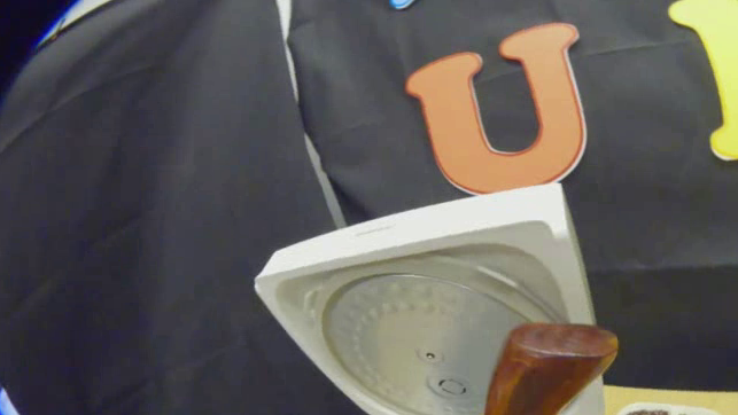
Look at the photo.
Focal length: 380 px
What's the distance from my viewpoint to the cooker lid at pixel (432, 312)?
It's about 0.205 m away.
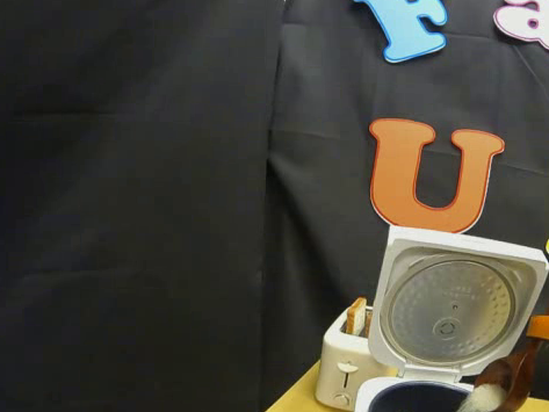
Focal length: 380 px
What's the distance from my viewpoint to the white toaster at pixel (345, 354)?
It's about 0.538 m away.
